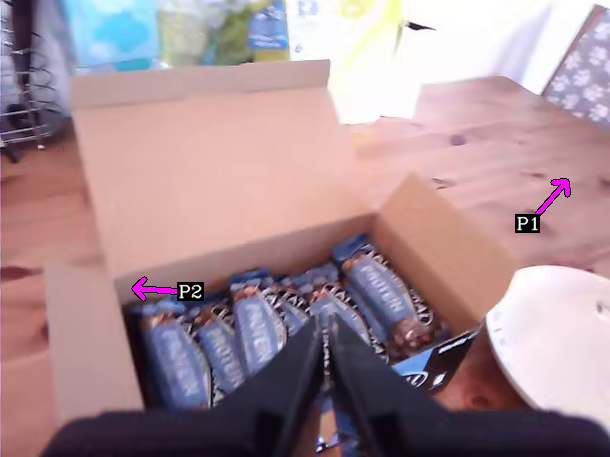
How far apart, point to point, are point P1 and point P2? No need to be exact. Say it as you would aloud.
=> Sixty-two centimetres.
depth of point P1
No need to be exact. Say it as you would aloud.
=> Sixty-five centimetres.
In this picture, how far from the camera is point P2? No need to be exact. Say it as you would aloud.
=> Thirty-three centimetres.
